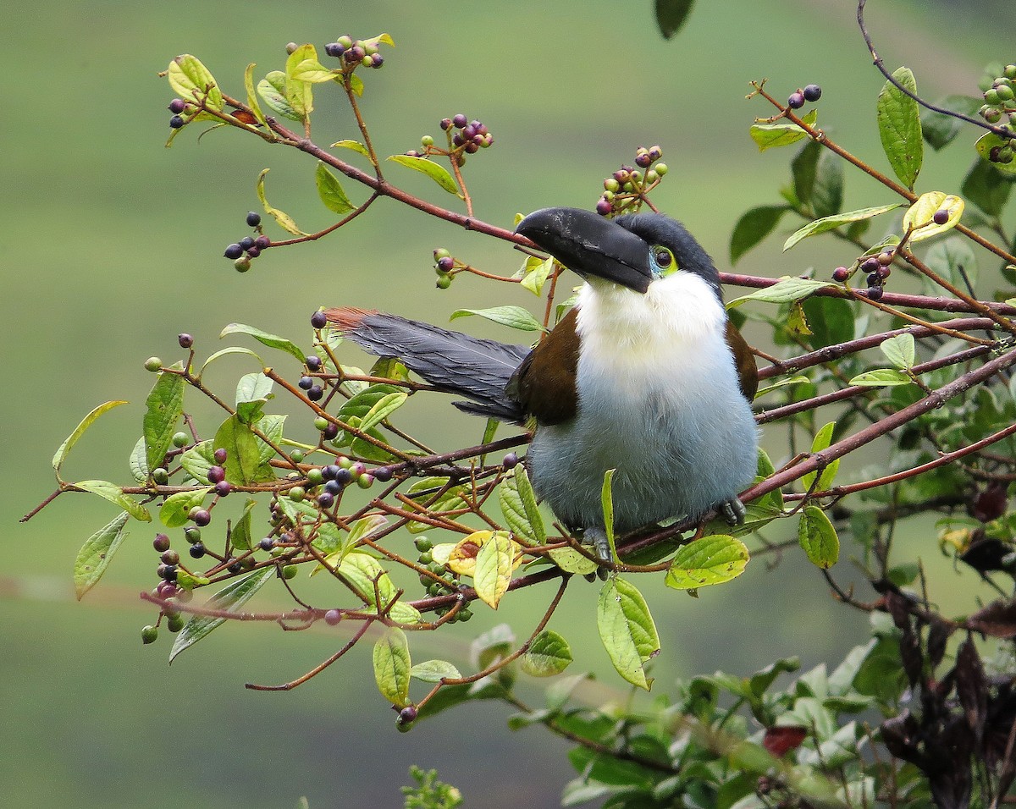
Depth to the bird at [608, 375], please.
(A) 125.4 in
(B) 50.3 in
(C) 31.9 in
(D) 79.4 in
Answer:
C
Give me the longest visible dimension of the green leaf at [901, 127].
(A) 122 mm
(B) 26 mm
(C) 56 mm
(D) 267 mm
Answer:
C
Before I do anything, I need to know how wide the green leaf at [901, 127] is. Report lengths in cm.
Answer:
1.9 cm
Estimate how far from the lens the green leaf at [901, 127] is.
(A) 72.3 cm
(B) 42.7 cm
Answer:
A
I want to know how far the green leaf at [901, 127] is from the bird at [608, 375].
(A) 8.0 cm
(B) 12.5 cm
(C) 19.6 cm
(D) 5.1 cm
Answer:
C
